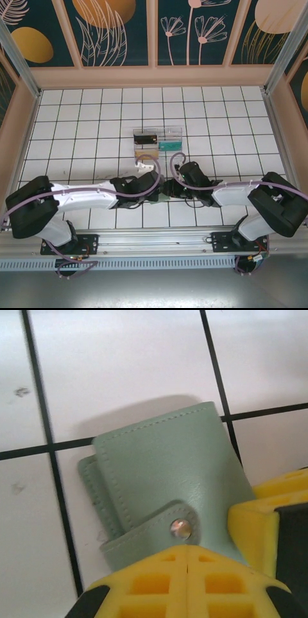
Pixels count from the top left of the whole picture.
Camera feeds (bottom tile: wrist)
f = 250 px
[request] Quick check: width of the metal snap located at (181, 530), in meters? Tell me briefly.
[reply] The metal snap located at (181, 530) measures 0.011 meters across.
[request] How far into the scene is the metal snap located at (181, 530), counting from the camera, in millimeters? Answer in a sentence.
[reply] The metal snap located at (181, 530) sits 120 millimeters from the camera.
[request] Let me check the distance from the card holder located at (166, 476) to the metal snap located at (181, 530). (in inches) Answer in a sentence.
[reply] The real-world distance between the card holder located at (166, 476) and the metal snap located at (181, 530) is approximately 1.0 inches.
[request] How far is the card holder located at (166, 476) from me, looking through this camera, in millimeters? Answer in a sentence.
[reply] In camera coordinates, the card holder located at (166, 476) has a depth of 126 millimeters.
